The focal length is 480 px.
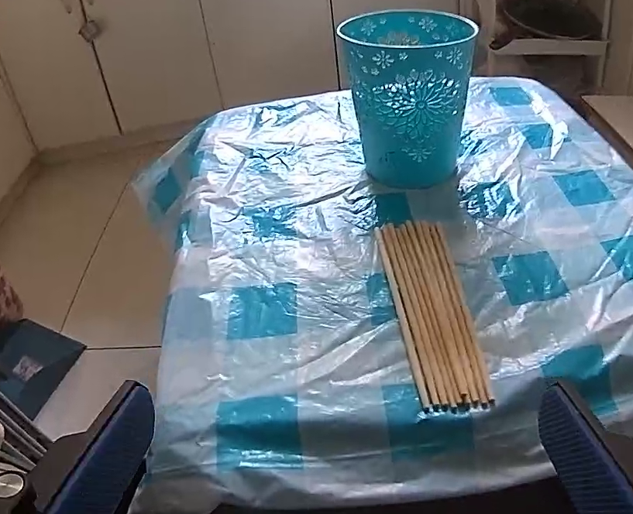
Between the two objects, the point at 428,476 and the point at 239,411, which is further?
the point at 239,411

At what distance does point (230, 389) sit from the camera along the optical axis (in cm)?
32.1

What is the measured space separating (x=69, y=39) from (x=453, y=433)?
1496 mm

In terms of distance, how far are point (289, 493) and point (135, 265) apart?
3.126 ft

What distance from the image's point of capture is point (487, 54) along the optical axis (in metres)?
1.071

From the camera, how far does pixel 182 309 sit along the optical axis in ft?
1.257

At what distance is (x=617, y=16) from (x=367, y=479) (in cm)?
124.7

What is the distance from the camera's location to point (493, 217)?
430 millimetres

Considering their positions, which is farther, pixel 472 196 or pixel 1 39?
pixel 1 39

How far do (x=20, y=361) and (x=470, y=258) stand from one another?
98.0 centimetres

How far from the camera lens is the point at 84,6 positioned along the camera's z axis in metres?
1.162

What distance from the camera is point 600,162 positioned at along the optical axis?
1.534 feet

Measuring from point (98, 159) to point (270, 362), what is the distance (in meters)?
1.446

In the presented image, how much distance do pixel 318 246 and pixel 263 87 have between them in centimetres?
110.4

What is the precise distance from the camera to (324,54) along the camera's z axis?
1319 mm

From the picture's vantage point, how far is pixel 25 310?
3.409 ft

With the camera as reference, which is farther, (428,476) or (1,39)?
(1,39)

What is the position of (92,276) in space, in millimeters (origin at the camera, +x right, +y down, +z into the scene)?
(-558, 50, 1098)

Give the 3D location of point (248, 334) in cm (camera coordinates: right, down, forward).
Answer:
(-5.2, 5.9, 36.0)

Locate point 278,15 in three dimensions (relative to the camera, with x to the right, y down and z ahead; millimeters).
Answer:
(-115, -685, 1231)

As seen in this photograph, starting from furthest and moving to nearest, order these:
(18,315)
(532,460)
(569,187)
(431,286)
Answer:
(18,315) → (569,187) → (431,286) → (532,460)

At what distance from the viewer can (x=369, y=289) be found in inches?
15.02

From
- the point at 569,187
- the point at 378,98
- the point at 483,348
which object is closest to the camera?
the point at 483,348
